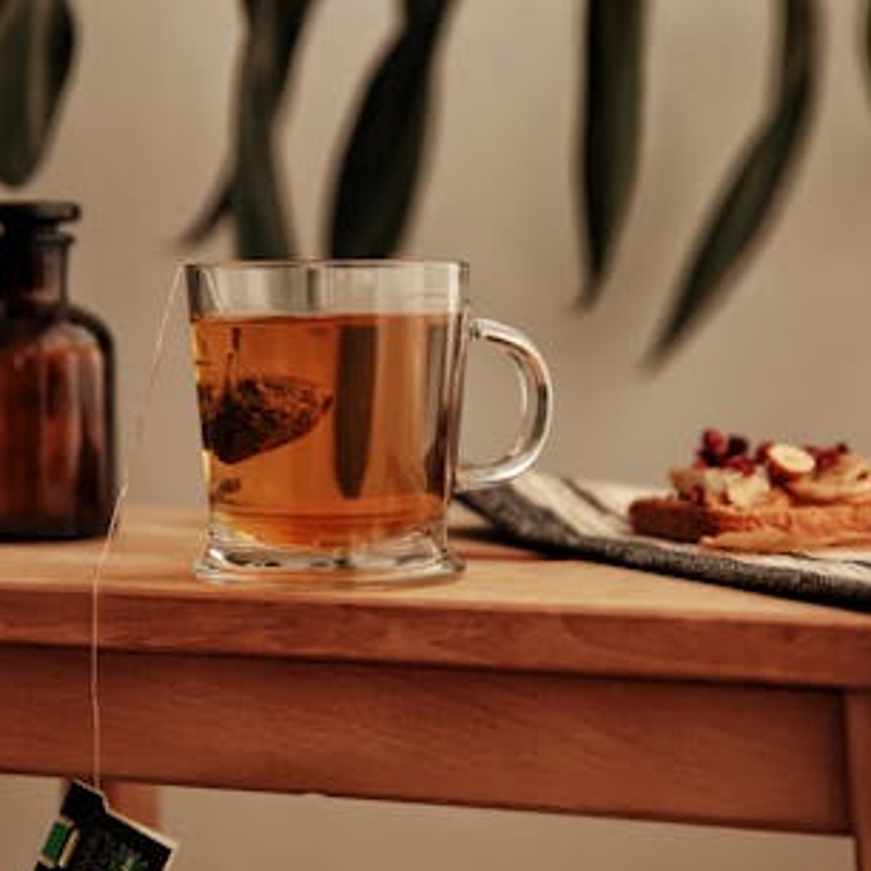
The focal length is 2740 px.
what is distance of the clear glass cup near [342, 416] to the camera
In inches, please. ~31.7 in
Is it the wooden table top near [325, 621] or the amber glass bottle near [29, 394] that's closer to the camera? The wooden table top
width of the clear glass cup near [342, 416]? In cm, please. ~9.8 cm
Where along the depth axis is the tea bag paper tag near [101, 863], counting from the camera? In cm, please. ~80.3 cm
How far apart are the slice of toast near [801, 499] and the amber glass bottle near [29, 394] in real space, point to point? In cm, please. ~27.2 cm
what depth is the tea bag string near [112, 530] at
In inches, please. ~33.3 in
